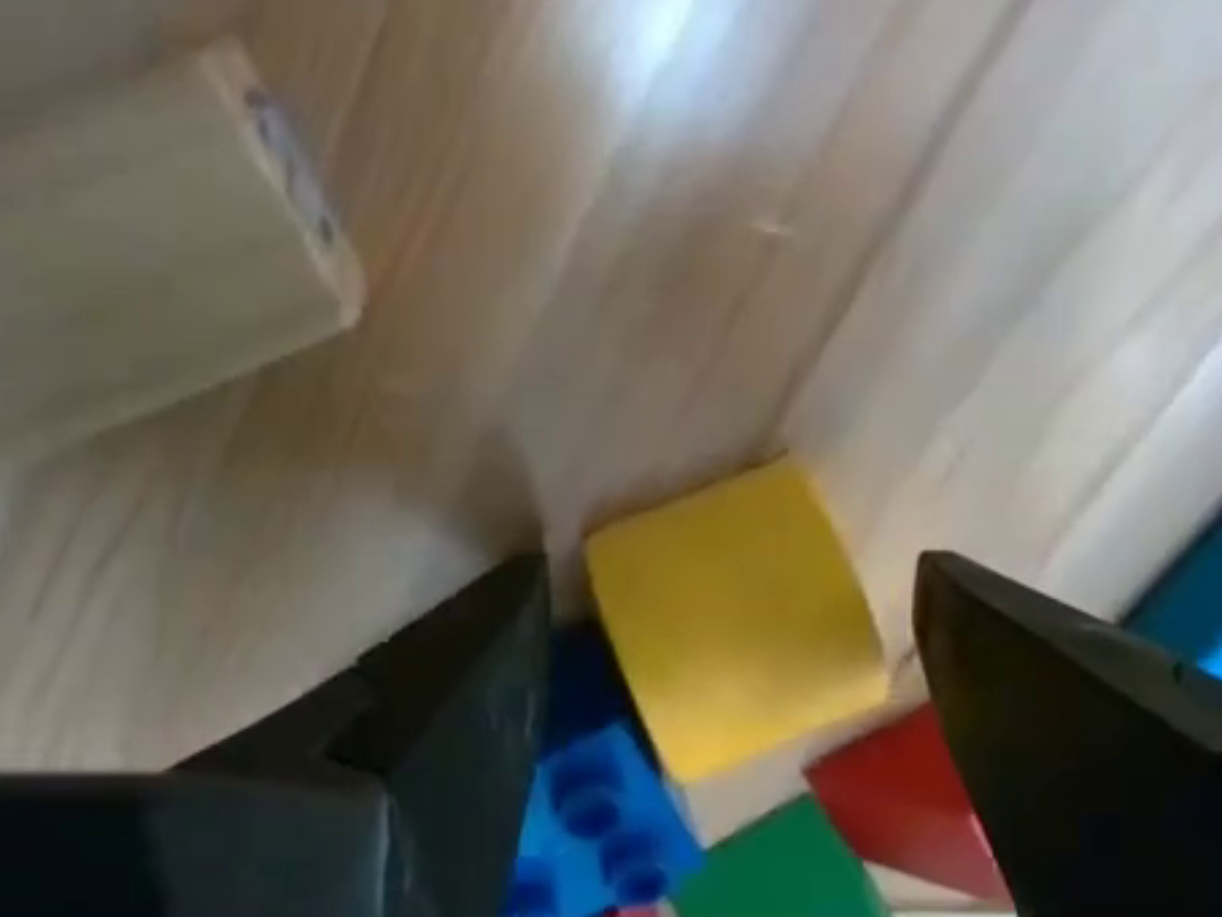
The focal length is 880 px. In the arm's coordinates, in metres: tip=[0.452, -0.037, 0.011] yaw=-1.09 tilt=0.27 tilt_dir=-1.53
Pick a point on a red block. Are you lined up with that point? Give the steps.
Red block: pixel (910, 794)
Spot straight below the gripper: (743, 589)
Gap right in the picture ≈ 0.030 m
Gap up in the picture ≈ -0.045 m
Picture right, in the arm's axes = (cos(yaw), sin(yaw)) = (cos(-1.09), sin(-1.09)) = (0.462, -0.887)
Picture up, in the arm's axes = (-sin(yaw), cos(yaw)) = (0.887, 0.462)
Move = gap right × picture right + gap up × picture up = 0.030 × (0.462, -0.887) + (-0.045) × (0.887, 0.462) = (-0.026, -0.047) m
New position = tip + move = (0.452, -0.037) + (-0.026, -0.047) = (0.426, -0.084) m
Distance to move = √((-0.026)² + (-0.047)²) = 0.054 m
Lined up (within 0.02 m)? 0.054 ≥ 0.02, so no
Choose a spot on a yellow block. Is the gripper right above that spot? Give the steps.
Yellow block: pixel (729, 616)
Spot straight below the gripper: (743, 589)
Gap right in the picture ≈ -0.005 m
Gap up in the picture ≈ 0.003 m
Picture right, in the arm's axes = (cos(yaw), sin(yaw)) = (cos(-1.09), sin(-1.09)) = (0.462, -0.887)
Picture up, in the arm's axes = (-sin(yaw), cos(yaw)) = (0.887, 0.462)
Move = gap right × picture right + gap up × picture up = -0.005 × (0.462, -0.887) + 0.003 × (0.887, 0.462) = (0.000, 0.006) m
New position = tip + move = (0.452, -0.037) + (0.000, 0.006) = (0.452, -0.031) m
Distance to move = √(0.000² + 0.006²) = 0.006 m
Lined up (within 0.02 m)? 0.006 < 0.02, so yes
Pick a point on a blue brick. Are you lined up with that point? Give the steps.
Blue brick: pixel (600, 794)
Spot straight below the gripper: (743, 589)
Gap right in the picture ≈ -0.021 m
Gap up in the picture ≈ -0.022 m
Picture right, in the arm's axes = (cos(yaw), sin(yaw)) = (cos(-1.09), sin(-1.09)) = (0.462, -0.887)
Picture up, in the arm's axes = (-sin(yaw), cos(yaw)) = (0.887, 0.462)
Move = gap right × picture right + gap up × picture up = -0.021 × (0.462, -0.887) + (-0.022) × (0.887, 0.462) = (-0.029, 0.008) m
New position = tip + move = (0.452, -0.037) + (-0.029, 0.008) = (0.423, -0.029) m
Distance to move = √((-0.029)² + 0.008²) = 0.030 m
Lined up (within 0.02 m)? 0.030 ≥ 0.02, so no
